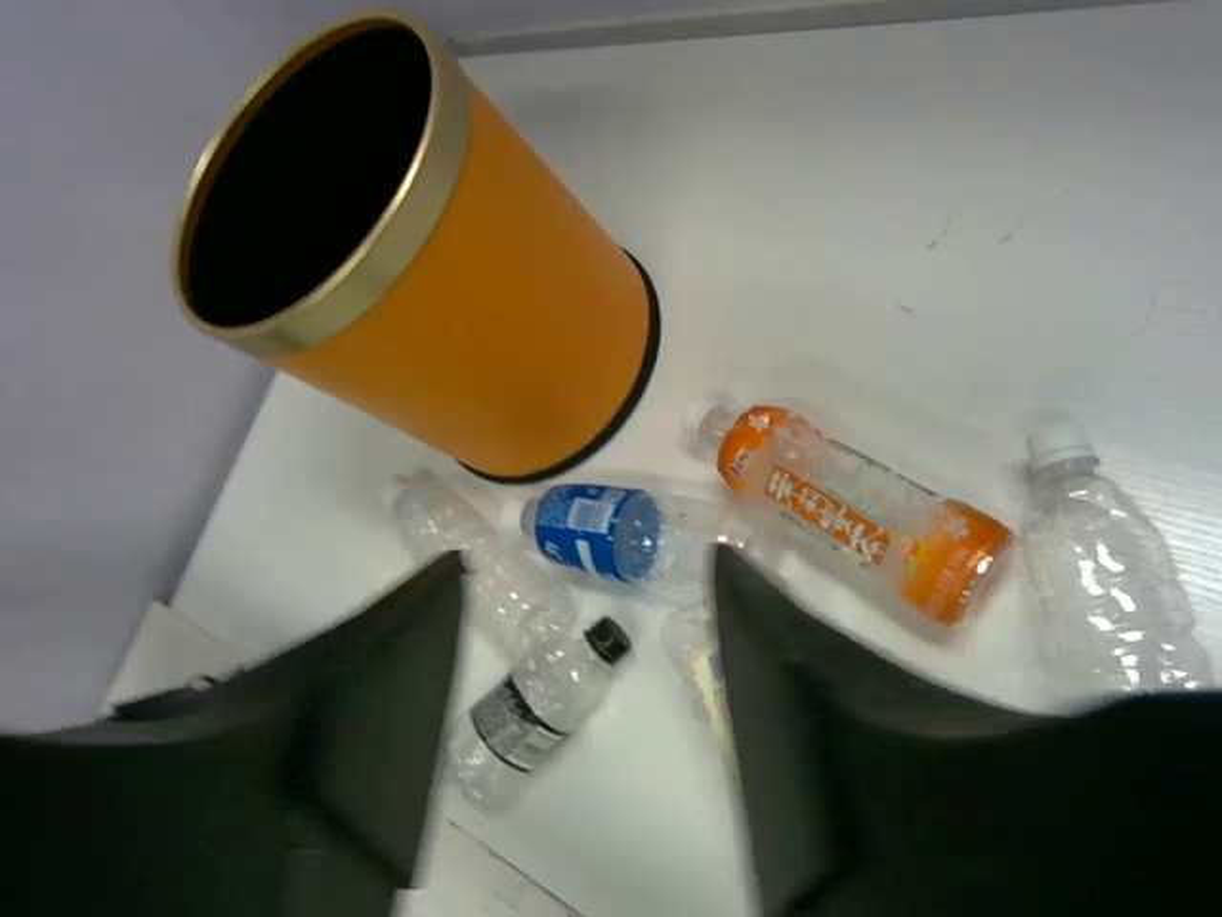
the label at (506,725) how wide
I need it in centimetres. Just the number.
3.9
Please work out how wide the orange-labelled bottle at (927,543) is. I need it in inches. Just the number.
2.2
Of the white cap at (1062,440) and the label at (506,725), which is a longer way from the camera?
label
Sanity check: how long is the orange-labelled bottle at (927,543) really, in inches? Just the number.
8.2
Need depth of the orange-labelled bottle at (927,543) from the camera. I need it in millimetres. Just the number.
400
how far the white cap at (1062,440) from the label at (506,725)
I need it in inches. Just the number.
14.7
